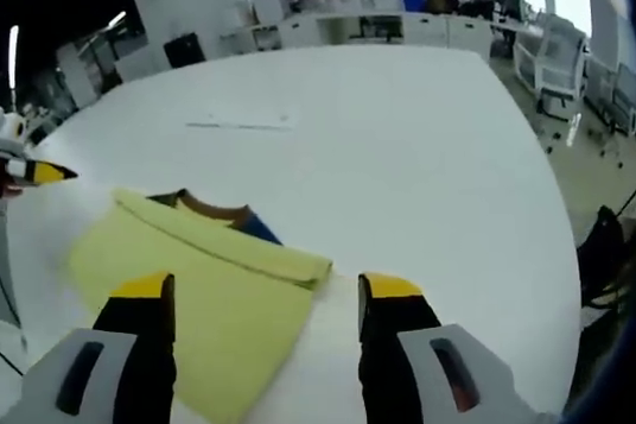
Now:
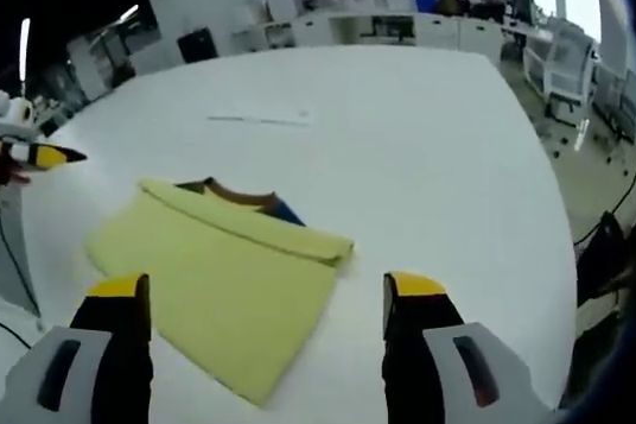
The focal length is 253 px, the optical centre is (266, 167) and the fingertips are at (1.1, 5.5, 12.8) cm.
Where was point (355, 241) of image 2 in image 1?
[333, 259]
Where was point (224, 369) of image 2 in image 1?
[196, 394]
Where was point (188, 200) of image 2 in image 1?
[160, 213]
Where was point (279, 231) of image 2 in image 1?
[251, 248]
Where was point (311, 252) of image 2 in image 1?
[285, 273]
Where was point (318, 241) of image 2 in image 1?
[293, 261]
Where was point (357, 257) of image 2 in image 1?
[336, 276]
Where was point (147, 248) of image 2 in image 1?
[122, 265]
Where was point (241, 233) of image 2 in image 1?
[212, 250]
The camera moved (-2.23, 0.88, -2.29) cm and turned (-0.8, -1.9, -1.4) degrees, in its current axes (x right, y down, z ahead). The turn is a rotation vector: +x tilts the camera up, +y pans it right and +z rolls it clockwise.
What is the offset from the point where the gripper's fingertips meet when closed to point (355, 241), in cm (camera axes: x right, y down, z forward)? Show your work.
Match in image 1: (333, 259)
Lens distortion: small
Corrected for the turn = (333, 259) rotated by (0.8, 1.9, 1.4) degrees = (339, 258)
Shift in y = 258 − 241 = 17 px
Pixels from centre = 258 − 167 = 91 px
Depth = (focal length × move down − pixels from centre × move ahead) ÷ shift = (253 × 0.88 − 91 × (-2.29)) ÷ 17 = (222.64 − (-208.39)) ÷ 17 = 431.03 ÷ 17 = 25.4 cm
Right of the camera ≈ 9.6 cm
Down from the camera ≈ 8.0 cm
Offset = (right, down, depth) − fingertips = (9.6, 8.0, 25.4) − (1.1, 5.5, 12.8) = (8.5, 2.5, 12.6) cm
Between the fingers? no
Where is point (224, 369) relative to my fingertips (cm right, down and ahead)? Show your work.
Match in image 1: (196, 394)
Lens distortion: too large to triangulate
Estimated depth ≈ 16.8 cm
Right of the camera ≈ -3.7 cm
Down from the camera ≈ 17.9 cm
Offset = (right, down, depth) − fingertips = (-3.7, 17.9, 16.8) − (1.1, 5.5, 12.8) = (-4.8, 12.4, 4.0) cm
Between the fingers? no
